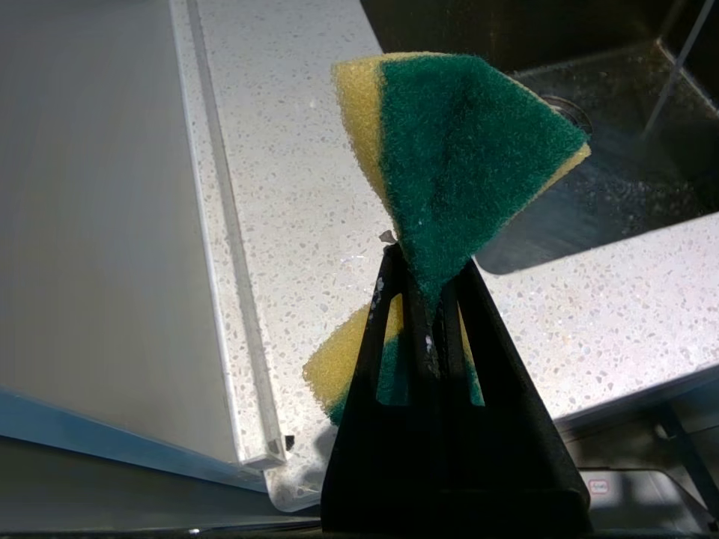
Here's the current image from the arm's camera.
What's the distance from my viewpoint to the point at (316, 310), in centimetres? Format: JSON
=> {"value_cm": 34.5}
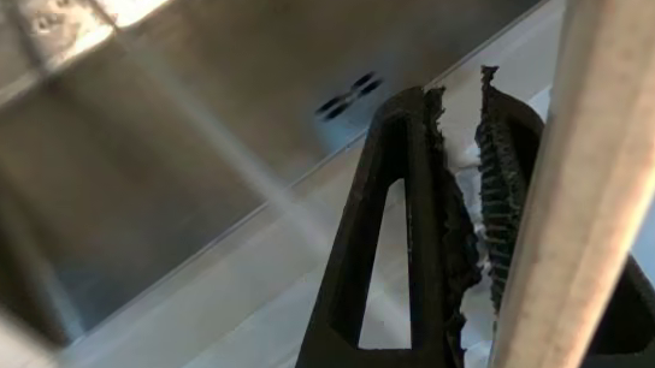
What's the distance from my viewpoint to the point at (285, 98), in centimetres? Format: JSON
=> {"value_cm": 56.3}
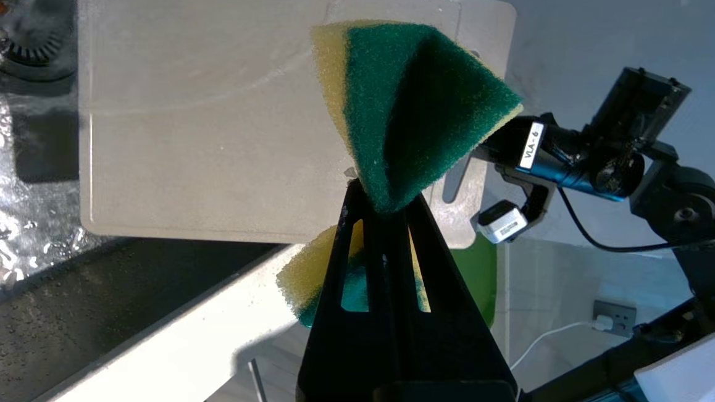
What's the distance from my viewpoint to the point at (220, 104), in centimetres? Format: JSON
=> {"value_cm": 34.1}
